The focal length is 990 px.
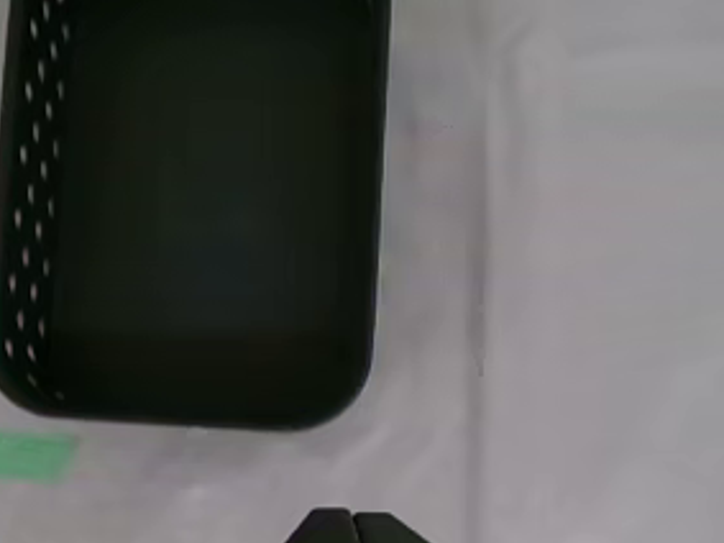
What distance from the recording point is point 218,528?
379 mm

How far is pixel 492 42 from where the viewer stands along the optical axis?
0.41 metres

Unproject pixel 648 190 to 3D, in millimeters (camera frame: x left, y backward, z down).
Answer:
(-110, -404, -30)

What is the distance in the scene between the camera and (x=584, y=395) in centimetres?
39.0

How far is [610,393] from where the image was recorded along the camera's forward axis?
0.39 meters

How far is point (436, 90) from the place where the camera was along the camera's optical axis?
1.345 feet

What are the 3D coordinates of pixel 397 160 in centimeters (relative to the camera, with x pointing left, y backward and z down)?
(-1.4, -40.5, -4.3)

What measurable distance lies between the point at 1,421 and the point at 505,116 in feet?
0.77

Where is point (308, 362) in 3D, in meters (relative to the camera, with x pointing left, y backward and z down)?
(0.021, -0.389, 0.036)

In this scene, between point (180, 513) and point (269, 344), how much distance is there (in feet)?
0.25

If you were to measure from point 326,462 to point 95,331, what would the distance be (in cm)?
10.6

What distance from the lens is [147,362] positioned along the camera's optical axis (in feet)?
1.27

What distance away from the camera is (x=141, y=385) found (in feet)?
1.27

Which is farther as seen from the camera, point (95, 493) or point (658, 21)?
point (658, 21)

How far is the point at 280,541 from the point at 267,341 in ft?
0.26

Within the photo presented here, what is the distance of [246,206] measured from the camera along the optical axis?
0.40 meters

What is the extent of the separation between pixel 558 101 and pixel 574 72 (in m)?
0.01

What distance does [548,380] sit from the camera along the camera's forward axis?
391mm

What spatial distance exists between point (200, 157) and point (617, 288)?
172 mm
